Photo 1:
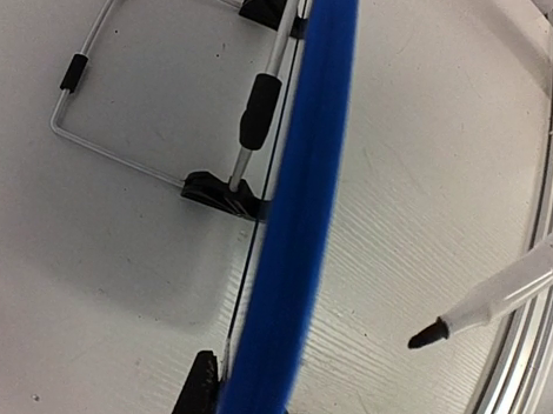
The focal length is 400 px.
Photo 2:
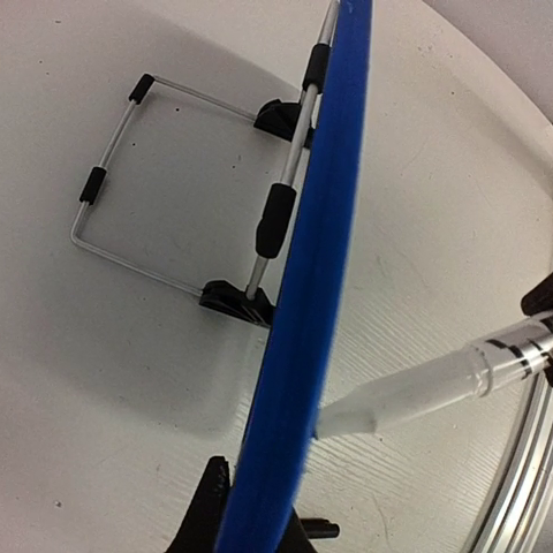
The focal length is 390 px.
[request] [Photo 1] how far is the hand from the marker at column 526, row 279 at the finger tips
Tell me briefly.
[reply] About 7.2 centimeters.
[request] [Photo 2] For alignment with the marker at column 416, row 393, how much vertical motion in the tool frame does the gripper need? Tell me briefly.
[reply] Shift 4.5 centimeters up to line up.
